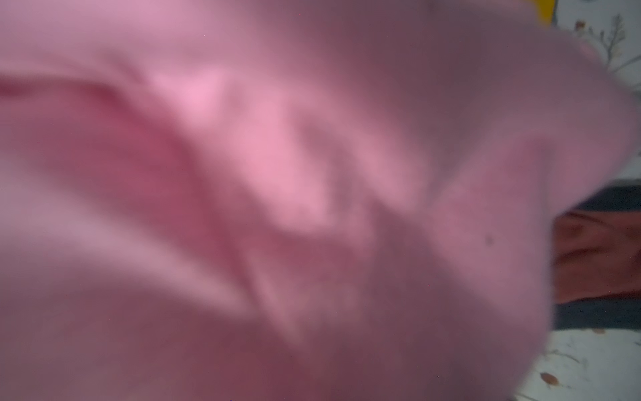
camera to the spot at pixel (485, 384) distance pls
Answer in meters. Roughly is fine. 0.06 m
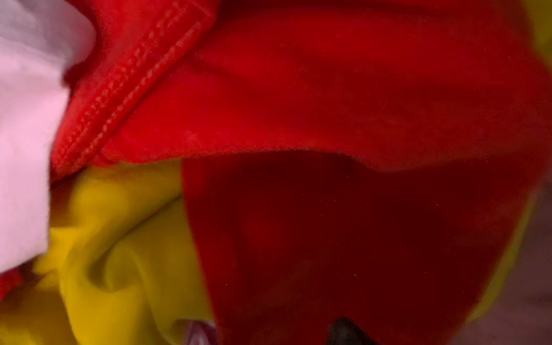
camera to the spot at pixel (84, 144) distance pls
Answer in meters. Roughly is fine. 0.09 m
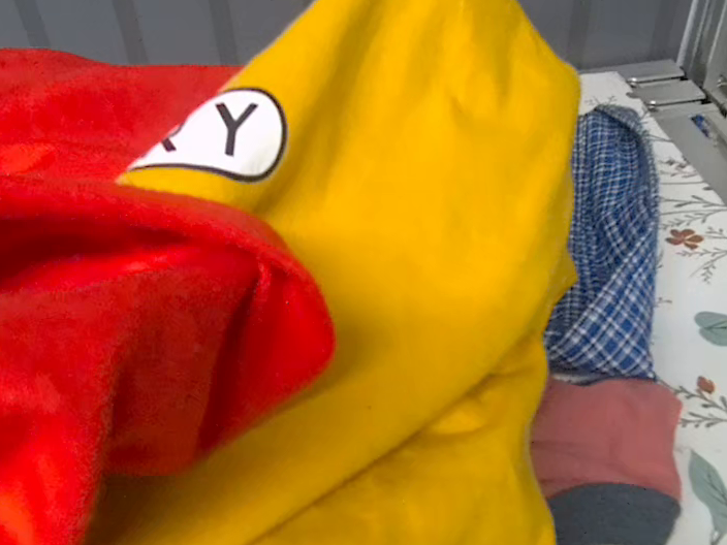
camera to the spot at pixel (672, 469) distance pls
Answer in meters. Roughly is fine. 0.21 m
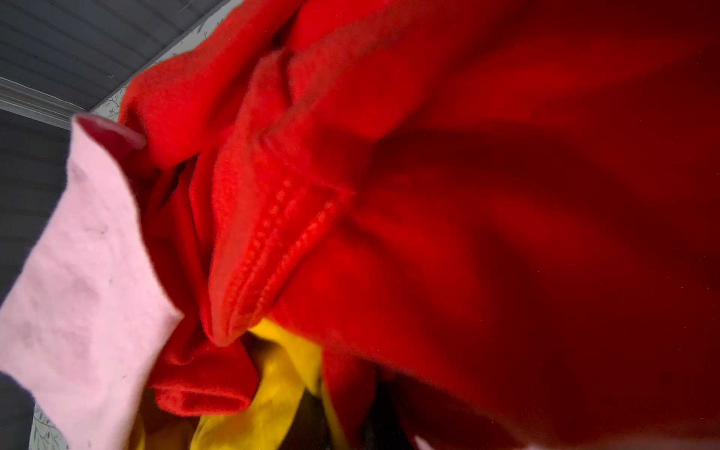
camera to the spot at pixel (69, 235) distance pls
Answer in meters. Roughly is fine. 0.11 m
